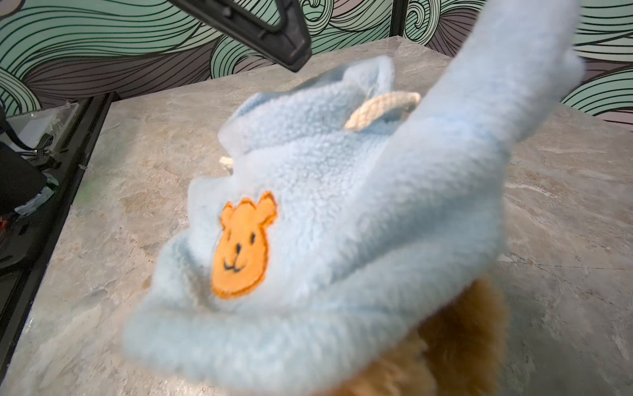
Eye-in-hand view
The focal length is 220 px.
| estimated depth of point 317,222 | 6.1cm |
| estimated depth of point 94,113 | 42.3cm |
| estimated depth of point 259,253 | 7.0cm |
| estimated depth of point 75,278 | 21.3cm |
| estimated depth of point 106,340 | 17.8cm |
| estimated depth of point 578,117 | 33.5cm |
